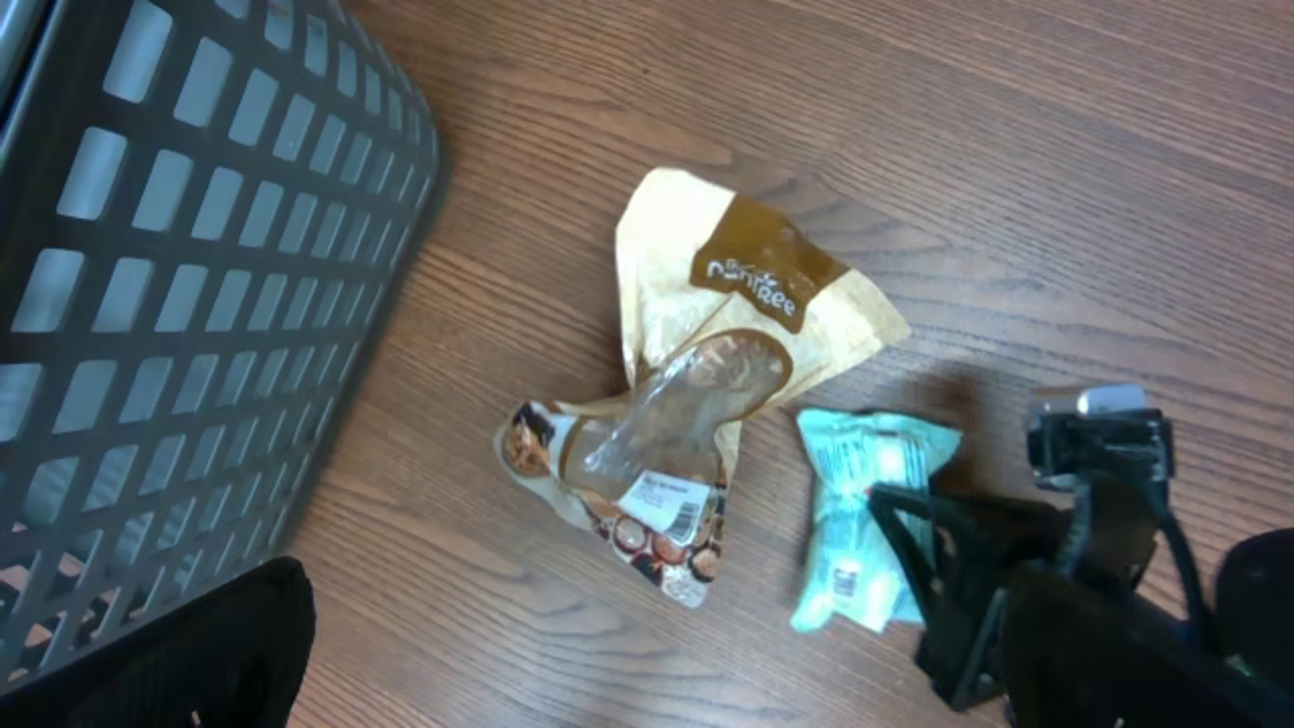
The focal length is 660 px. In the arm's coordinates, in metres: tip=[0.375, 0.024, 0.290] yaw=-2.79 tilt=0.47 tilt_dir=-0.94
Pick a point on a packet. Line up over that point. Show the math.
Packet: pixel (753, 316)
Going straight down, the gripper lands at: (712, 429)
Offset right in the image ≈ 0.019 m
Offset up in the image ≈ 0.058 m
Image right, in the arm's axes = (cos(yaw), sin(yaw)) = (cos(-2.79), sin(-2.79)) = (-0.939, -0.344)
Image up, in the arm's axes = (-sin(yaw), cos(yaw)) = (0.344, -0.939)
Move = offset right · image right + offset up · image up = 0.019 · (-0.939, -0.344) + 0.058 · (0.344, -0.939) = (0.002, -0.061) m
New position = tip + move = (0.375, 0.024) + (0.002, -0.061) = (0.377, -0.037) m
Length of the move = √(0.002² + (-0.061)²) = 0.061 m
Lined up before the move (within 0.02 m)? 0.061 ≥ 0.02, so no
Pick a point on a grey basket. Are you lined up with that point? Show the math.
Grey basket: pixel (223, 160)
Going straight down, the gripper lands at: (712, 429)
Offset right in the image ≈ -0.172 m
Offset up in the image ≈ 0.106 m
Image right, in the arm's axes = (cos(yaw), sin(yaw)) = (cos(-2.79), sin(-2.79)) = (-0.939, -0.344)
Image up, in the arm's axes = (-sin(yaw), cos(yaw)) = (0.344, -0.939)
Move = offset right · image right + offset up · image up = -0.172 · (-0.939, -0.344) + 0.106 · (0.344, -0.939) = (0.198, -0.040) m
New position = tip + move = (0.375, 0.024) + (0.198, -0.040) = (0.573, -0.016) m
Length of the move = √(0.198² + (-0.040)²) = 0.202 m
Lined up (within 0.02 m)? 0.202 ≥ 0.02, so no
